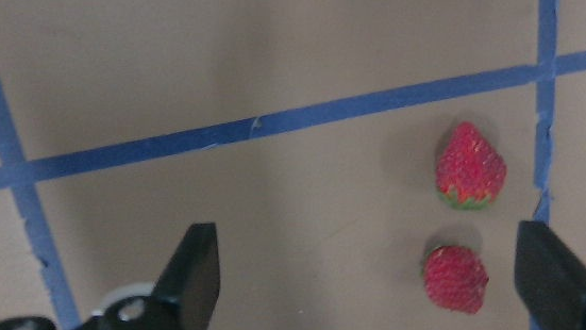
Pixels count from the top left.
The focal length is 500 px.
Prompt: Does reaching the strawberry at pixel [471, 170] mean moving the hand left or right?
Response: Hmm, right.

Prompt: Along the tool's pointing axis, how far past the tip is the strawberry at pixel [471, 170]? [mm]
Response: The strawberry at pixel [471, 170]: 62 millimetres.

